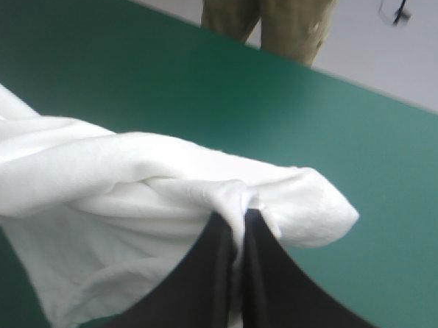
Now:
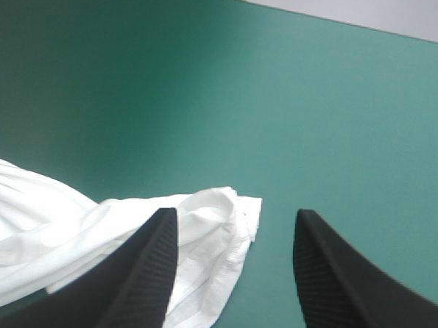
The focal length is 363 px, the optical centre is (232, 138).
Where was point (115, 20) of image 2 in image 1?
[226, 55]
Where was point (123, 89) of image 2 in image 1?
[227, 102]
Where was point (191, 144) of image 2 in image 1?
[271, 148]
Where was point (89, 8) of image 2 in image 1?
[209, 43]
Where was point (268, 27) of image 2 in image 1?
[338, 79]
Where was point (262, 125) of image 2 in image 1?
[325, 146]
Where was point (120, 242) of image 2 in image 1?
[216, 201]
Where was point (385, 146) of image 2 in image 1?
[418, 180]
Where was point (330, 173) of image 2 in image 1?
[373, 190]
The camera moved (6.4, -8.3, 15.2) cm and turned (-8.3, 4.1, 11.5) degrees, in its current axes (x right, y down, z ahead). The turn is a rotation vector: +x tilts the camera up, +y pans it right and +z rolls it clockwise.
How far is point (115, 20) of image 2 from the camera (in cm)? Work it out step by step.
Match in image 1: (226, 55)
Lens distortion: small
With the camera's turn undone = (226, 55) rotated by (8.3, -4.1, -11.5) degrees = (176, 3)
Disparity in x = 176 - 115 = 61 px
Pixels from centre = 176 - 232 = -56 px
Depth = (focal length × move right - pixels from centre × move ahead) / disparity = (363 × 6.4 - (-56) × 15.2) / 61 = (2323.2 - (-851.2)) / 61 = 3174.4 / 61 = 52.0 cm
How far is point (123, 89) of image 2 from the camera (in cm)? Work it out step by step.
Match in image 1: (227, 102)
Lens distortion: small
With the camera's turn undone = (227, 102) rotated by (8.3, -4.1, -11.5) degrees = (188, 52)
Disparity in x = 188 - 123 = 65 px
Pixels from centre = 188 - 232 = -44 px
Depth = (focal length × move right - pixels from centre × move ahead) / disparity = (363 × 6.4 - (-44) × 15.2) / 65 = (2323.2 - (-668.8)) / 65 = 2992 / 65 = 46.0 cm
